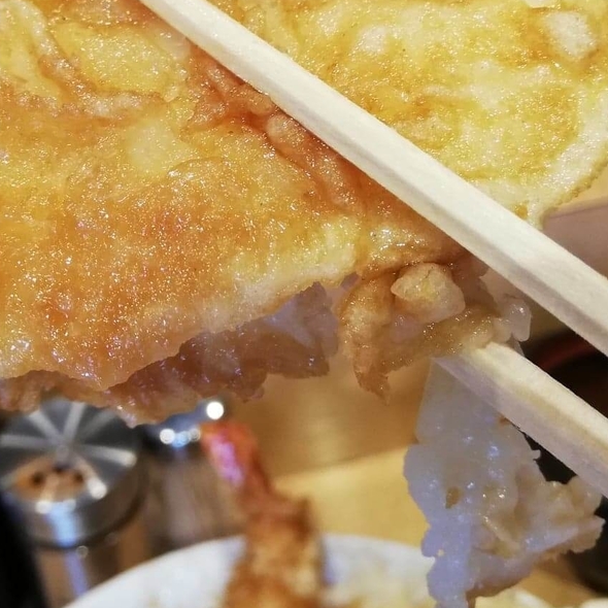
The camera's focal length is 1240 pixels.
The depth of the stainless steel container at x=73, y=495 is 42.8 centimeters.
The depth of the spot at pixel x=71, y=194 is 28.3 centimeters.
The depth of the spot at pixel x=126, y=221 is 27.7 centimeters.
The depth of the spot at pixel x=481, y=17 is 29.5 centimeters.
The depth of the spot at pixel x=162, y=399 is 30.2 centimeters.
